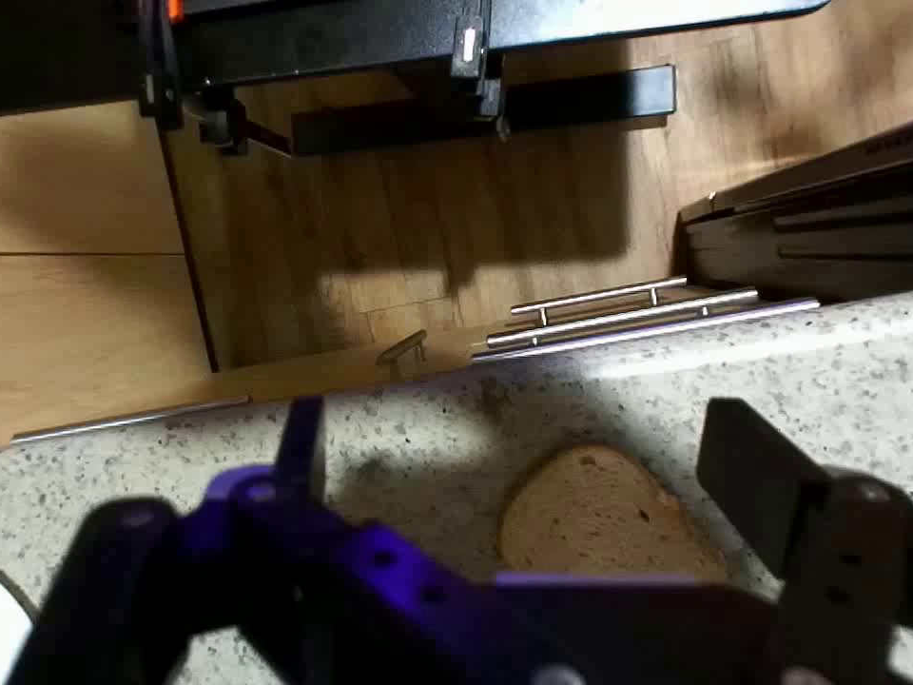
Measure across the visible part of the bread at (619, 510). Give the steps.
Actual span ≈ 8.9 cm
Endpoints: (502, 506), (692, 514)
Apparent span = sqrt((692 - 502)^2 + (514 - 506)^2) = 190 px
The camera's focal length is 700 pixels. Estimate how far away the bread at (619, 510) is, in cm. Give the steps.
Depth = focal length * actual span / apparent span = 700 * 8.9 / 190 = 32.8 cm
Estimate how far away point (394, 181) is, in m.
1.254
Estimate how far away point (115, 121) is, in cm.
115.5
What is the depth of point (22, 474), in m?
0.449
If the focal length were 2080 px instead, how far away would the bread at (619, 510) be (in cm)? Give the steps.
Depth = focal length * actual span / apparent span = 2080 * 8.9 / 190 = 97.4 cm
